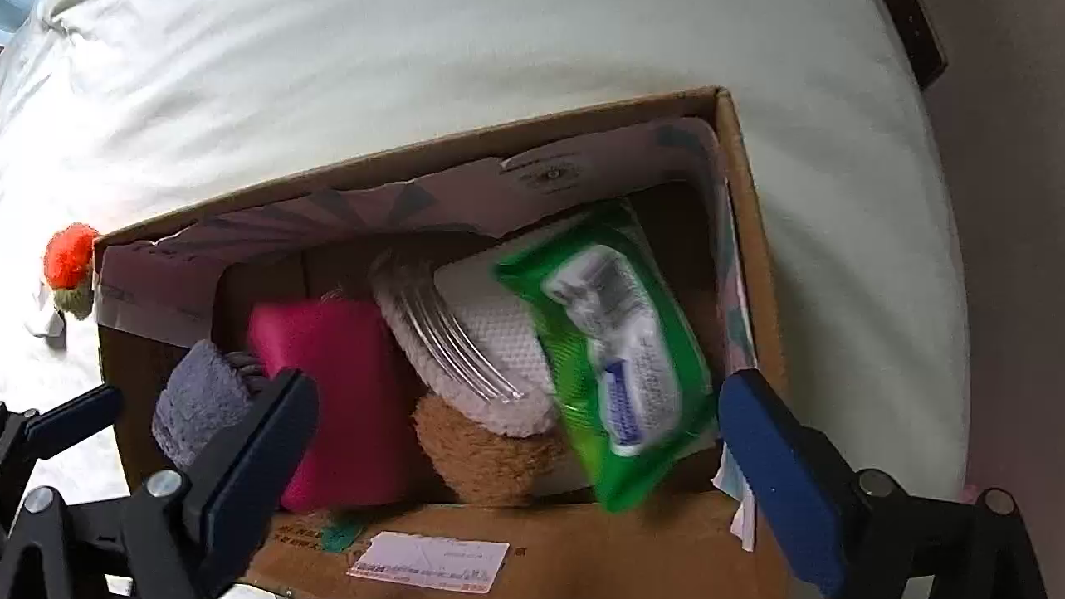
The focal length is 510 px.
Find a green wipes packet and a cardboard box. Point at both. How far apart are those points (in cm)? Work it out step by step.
Green wipes packet: pixel (627, 362), depth ≈ 16.5 cm
Cardboard box: pixel (663, 572), depth ≈ 14.6 cm
Gap in the image plane ≈ 7.7 cm
Depth gap = 16.5 − 14.6 = 1.9 cm
Straight-line distance = √(gap in the image plane² + depth gap²) = √(7.7² + 1.9²) = 7.9 cm
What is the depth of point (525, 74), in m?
0.244
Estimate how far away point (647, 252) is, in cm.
18.8
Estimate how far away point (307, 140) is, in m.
0.284
